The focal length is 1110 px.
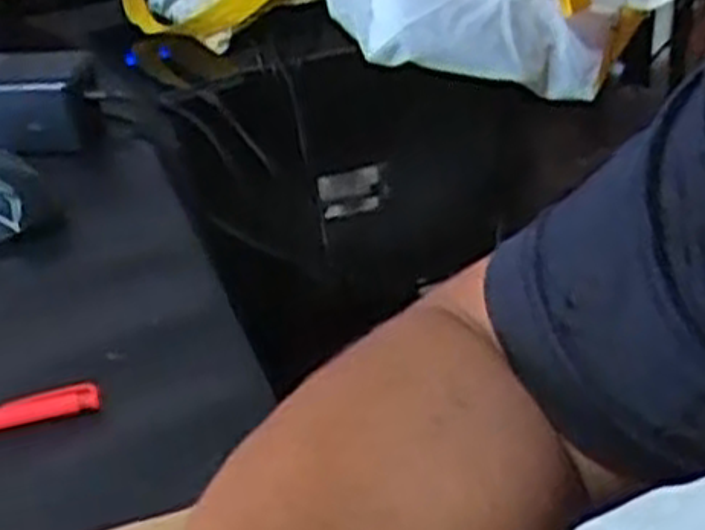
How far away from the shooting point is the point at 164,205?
63.4cm

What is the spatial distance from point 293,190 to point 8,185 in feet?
1.00

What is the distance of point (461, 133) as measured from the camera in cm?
100.5

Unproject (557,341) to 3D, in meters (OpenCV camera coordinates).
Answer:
(0.067, 0.025, 0.369)

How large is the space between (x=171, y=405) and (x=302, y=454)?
14.4 centimetres

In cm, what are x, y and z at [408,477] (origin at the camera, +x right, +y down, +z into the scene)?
(1.6, 6.1, 32.5)

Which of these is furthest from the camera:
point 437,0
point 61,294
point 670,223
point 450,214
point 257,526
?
point 450,214

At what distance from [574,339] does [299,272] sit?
1.798 feet

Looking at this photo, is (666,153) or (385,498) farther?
(666,153)

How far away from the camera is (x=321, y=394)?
36.5 cm

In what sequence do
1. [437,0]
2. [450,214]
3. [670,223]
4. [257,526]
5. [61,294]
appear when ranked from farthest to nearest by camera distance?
[450,214], [437,0], [61,294], [670,223], [257,526]

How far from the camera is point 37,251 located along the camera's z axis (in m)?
0.57

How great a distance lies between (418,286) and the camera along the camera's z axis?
1006 millimetres

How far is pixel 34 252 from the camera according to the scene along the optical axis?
57.4 centimetres

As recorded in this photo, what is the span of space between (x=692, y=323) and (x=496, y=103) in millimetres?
692

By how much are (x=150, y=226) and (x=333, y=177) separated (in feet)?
1.13

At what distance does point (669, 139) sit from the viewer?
354 millimetres

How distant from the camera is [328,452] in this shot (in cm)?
33.2

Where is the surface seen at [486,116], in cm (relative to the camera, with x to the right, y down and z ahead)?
(12.2, -13.6, 101.6)

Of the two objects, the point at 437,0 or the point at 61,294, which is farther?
the point at 437,0

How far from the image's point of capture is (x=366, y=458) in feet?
1.08

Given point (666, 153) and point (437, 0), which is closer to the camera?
point (666, 153)

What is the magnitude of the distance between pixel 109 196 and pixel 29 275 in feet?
0.28
